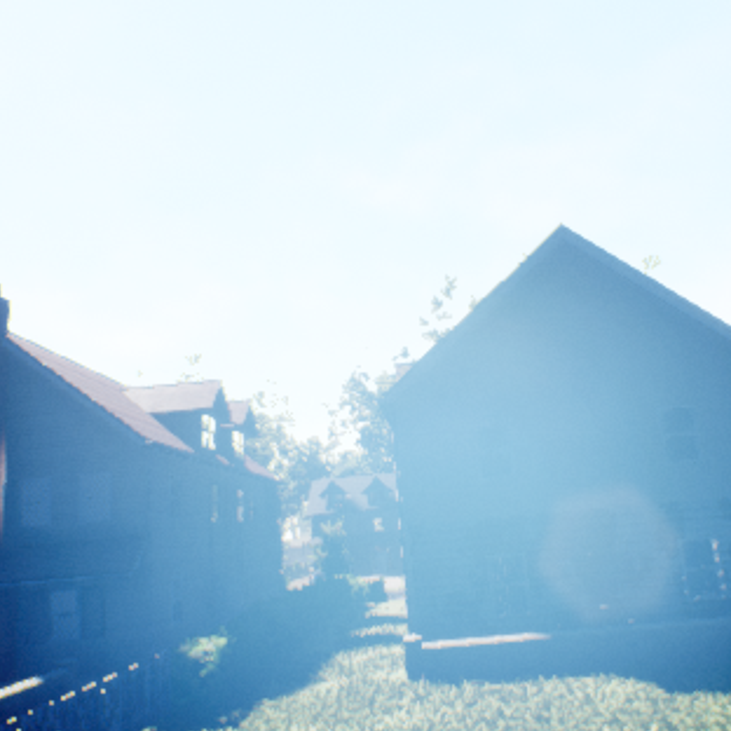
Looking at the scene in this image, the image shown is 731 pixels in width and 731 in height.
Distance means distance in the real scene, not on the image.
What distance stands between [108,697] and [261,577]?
997 inches

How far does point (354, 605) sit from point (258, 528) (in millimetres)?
6331

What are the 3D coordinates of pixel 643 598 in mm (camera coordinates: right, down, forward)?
(7215, 6089, 18905)

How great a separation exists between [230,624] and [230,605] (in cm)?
1009

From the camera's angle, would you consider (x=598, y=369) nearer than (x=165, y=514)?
Yes

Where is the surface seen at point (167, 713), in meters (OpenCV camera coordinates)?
(-4.12, 7.39, 16.00)

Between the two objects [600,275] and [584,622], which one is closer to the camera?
[584,622]

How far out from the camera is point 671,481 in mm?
19472

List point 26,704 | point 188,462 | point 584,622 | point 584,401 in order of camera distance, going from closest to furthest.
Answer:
point 26,704 → point 584,622 → point 584,401 → point 188,462

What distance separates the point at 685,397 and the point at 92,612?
61.8 ft

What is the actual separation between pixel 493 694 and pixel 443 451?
694 centimetres

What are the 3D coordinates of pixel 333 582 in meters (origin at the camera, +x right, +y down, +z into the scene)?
(-1.42, 10.61, 36.29)

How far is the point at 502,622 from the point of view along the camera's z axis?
19145mm

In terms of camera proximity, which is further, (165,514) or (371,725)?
(165,514)

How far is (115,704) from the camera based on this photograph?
13616 millimetres

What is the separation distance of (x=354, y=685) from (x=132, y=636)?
9.44m

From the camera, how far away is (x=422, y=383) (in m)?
20.7

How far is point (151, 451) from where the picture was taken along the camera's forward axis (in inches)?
991

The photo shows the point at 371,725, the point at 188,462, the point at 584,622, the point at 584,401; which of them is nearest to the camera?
the point at 371,725

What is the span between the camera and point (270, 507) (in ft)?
137

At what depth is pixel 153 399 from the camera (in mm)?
32287

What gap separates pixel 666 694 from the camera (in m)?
13.6

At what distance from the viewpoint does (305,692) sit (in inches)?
682
